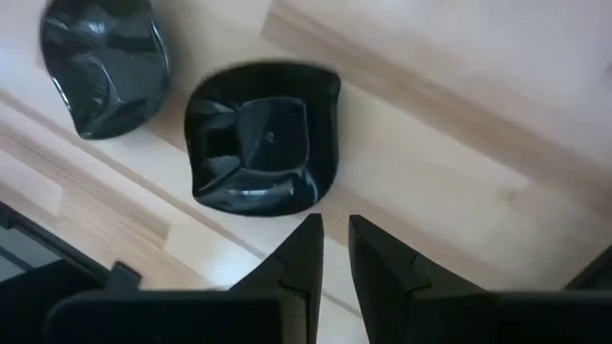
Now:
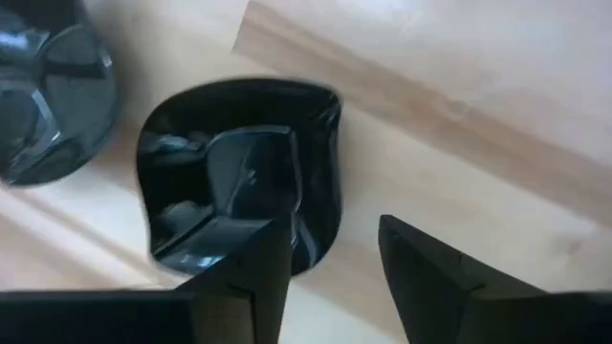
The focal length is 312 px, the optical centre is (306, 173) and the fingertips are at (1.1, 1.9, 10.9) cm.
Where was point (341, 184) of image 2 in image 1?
[339, 143]
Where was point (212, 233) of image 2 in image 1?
[241, 180]
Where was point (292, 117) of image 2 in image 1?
[303, 91]
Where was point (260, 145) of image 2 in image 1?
[277, 113]
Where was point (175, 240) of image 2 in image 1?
[211, 184]
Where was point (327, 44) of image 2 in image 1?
[333, 34]
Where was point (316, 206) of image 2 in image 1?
[319, 161]
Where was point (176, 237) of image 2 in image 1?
[211, 182]
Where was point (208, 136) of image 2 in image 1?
[239, 103]
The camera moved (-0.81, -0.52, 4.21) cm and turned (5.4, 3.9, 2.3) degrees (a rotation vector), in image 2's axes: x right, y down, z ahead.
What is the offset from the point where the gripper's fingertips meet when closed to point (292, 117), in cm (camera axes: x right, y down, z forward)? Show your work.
Match in image 1: (303, 91)
Lens distortion: small
Corrected for the turn = (303, 91) rotated by (-5.4, -3.9, -2.3) degrees = (279, 122)
Parallax in x = 279 - 292 = -13 px
Pixels from centre = 279 - 306 = -27 px
Depth = (focal length × move right - pixels from centre × move ahead) / parallax = (312 × (-0.81) - (-27) × 4.21) / (-13) = (-252.72 - (-113.67)) / (-13) = -139.05 / (-13) = 10.7 cm
Right of the camera = (x - centre x) × depth / focal length = (292 - 306) × 10.7 / 312 = -0.5 cm
Down from the camera = (y - centre y) × depth / focal length = (117 - 173) × 10.7 / 312 = -1.9 cm
Offset = (right, down, depth) - fingertips = (-0.5, -1.9, 10.7) - (1.1, 1.9, 10.9) = (-1.6, -3.8, -0.2) cm
Would the fingertips close on that exact spot? no
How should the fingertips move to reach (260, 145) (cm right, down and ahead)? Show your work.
Match in image 1: (277, 113)
Lens distortion: small
Corrected for the turn = (277, 113) rotated by (-5.4, -3.9, -2.3) degrees = (254, 144)
Parallax in x = 254 - 260 = -6 px, too small to triangulate
Estimated depth ≈ 11.5 cm
Right of the camera = (x - centre x) × depth / focal length = (260 - 306) × 11.5 / 312 = -1.7 cm
Down from the camera = (y - centre y) × depth / focal length = (145 - 173) × 11.5 / 312 = -1.0 cm
Offset = (right, down, depth) - fingertips = (-1.7, -1.0, 11.5) - (1.1, 1.9, 10.9) = (-2.8, -2.9, 0.6) cm
Would the fingertips close on that exact spot? no
